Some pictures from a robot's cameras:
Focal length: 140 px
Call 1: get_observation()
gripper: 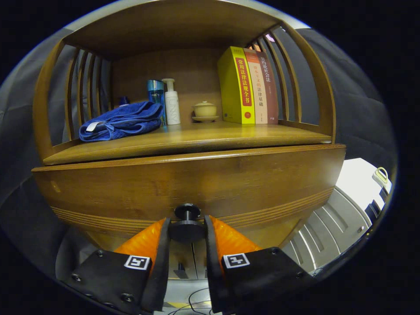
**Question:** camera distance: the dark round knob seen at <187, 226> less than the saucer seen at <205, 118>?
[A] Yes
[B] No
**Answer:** [A] Yes

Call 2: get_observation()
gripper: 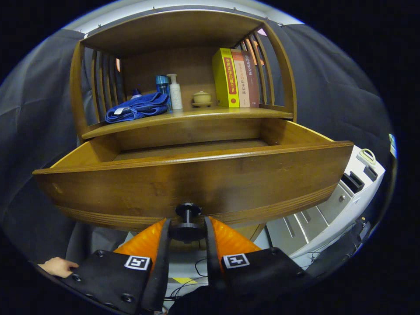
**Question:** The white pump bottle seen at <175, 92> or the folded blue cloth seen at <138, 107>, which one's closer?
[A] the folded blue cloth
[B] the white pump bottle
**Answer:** [A] the folded blue cloth

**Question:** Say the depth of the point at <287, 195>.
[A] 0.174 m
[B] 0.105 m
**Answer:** [A] 0.174 m

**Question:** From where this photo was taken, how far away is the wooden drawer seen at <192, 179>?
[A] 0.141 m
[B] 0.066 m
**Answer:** [A] 0.141 m

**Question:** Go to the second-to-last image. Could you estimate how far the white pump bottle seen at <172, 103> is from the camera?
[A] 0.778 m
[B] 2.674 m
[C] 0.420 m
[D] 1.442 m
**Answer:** [C] 0.420 m

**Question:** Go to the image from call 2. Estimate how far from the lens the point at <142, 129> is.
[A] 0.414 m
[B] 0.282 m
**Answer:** [A] 0.414 m

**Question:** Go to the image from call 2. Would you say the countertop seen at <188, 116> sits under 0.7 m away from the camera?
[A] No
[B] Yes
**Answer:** [B] Yes

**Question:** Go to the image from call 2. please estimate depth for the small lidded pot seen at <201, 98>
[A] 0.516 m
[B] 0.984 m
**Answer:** [A] 0.516 m

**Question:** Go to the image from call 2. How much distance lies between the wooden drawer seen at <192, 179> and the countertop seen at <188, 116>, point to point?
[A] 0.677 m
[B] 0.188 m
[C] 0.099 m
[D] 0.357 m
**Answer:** [B] 0.188 m

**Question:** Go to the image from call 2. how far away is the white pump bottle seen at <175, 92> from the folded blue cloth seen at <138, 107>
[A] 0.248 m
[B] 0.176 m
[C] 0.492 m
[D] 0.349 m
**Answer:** [A] 0.248 m

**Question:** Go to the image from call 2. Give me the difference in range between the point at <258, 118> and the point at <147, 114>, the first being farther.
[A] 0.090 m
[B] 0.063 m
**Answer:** [A] 0.090 m

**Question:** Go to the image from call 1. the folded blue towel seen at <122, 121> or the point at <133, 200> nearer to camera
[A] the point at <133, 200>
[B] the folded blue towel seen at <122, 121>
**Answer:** [A] the point at <133, 200>

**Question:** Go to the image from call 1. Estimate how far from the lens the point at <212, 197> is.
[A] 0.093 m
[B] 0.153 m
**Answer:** [B] 0.153 m

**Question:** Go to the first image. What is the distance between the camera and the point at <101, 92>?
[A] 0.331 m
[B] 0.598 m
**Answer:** [A] 0.331 m

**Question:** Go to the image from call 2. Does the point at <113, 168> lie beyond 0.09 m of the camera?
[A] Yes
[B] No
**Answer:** [A] Yes

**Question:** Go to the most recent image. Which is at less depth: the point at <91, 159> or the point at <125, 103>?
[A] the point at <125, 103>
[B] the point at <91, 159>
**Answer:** [B] the point at <91, 159>

